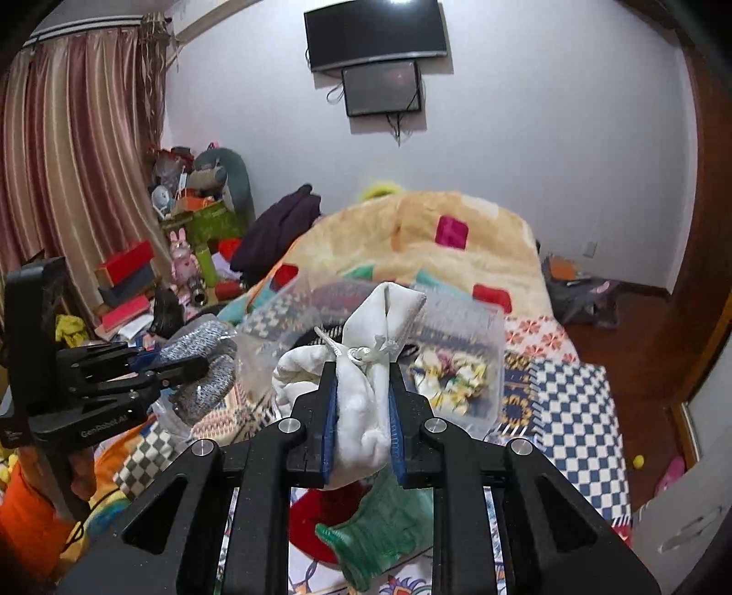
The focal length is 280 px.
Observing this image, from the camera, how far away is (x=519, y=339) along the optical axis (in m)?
0.42

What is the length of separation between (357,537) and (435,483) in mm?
118

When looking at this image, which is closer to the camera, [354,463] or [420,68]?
[354,463]

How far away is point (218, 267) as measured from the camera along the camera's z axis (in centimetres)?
111.5

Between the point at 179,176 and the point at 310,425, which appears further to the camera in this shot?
the point at 179,176

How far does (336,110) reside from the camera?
1.31 meters

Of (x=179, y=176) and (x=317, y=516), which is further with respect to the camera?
(x=179, y=176)

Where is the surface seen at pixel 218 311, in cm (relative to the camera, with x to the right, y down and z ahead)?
(-41.8, 2.4, 77.9)

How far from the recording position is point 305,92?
1.28m

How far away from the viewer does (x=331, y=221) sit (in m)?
0.87

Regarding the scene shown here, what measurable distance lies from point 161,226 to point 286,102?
1.12m

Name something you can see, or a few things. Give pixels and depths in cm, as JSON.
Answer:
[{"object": "white drawstring pouch", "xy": [366, 366], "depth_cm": 11.8}]

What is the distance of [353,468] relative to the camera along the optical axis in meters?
0.08

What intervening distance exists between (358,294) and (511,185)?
138.5cm

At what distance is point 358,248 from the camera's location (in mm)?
761

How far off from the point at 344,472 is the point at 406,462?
1.04 inches

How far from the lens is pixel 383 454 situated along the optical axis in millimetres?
86

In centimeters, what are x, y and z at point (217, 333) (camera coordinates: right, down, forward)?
(-11.0, 2.3, 20.2)
